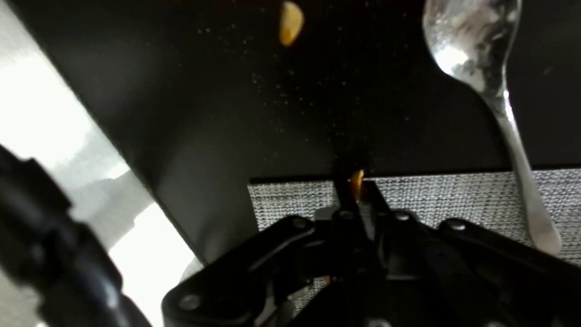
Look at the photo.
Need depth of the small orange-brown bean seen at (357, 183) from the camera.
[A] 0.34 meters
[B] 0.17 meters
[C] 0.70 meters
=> B
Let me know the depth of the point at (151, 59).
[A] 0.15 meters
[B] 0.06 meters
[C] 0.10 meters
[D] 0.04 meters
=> A
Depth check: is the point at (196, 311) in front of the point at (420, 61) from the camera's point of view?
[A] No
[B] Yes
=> B
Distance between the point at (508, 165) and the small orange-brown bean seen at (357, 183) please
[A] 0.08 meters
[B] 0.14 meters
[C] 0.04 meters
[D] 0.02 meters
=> A
